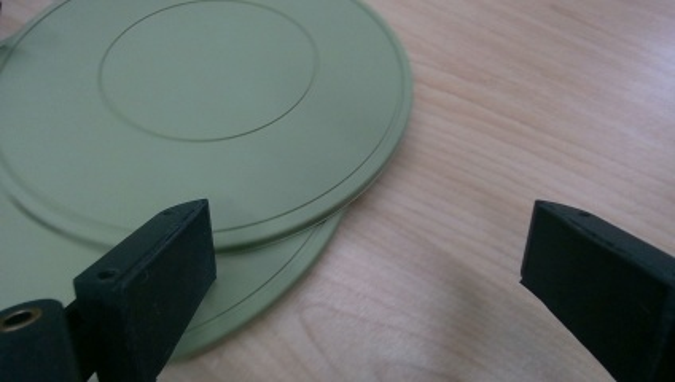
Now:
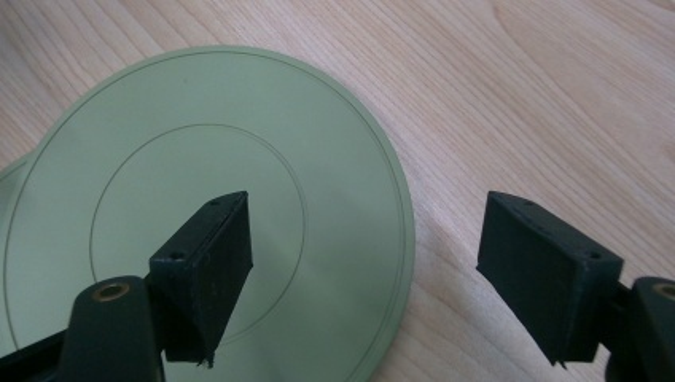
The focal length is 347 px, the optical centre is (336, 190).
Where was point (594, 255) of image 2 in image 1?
on the gripper
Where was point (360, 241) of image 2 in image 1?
[379, 42]
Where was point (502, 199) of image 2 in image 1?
on the gripper
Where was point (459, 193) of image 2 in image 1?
[435, 35]
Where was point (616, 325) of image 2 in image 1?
on the gripper
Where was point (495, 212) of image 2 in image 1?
on the gripper
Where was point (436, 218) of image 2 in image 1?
[425, 49]
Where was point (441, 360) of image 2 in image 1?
[465, 129]
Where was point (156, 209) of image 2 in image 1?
[194, 38]
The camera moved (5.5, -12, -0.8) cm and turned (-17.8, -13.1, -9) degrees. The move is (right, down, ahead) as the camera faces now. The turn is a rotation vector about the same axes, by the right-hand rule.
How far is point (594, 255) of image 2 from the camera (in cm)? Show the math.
Match in image 1: it moves with the camera, so can't triangulate
Estimated depth ≈ 6.4 cm
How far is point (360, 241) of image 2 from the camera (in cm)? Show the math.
Match in image 1: (379, 42)
Lens distortion: small
Corrected for the turn = (379, 42) rotated by (17.8, 13.1, 9) degrees = (524, -110)
Parallax in y = -110 - 241 = -351 px
Pixels from centre = -110 - 190 = -300 px
Depth = (focal length · move down - pixels from centre · move ahead) / parallax = (347 · (-12) - (-300) · (-0.8)) / (-351) = (-4164 - 240) / (-351) = -4404 / (-351) = 12.5 cm
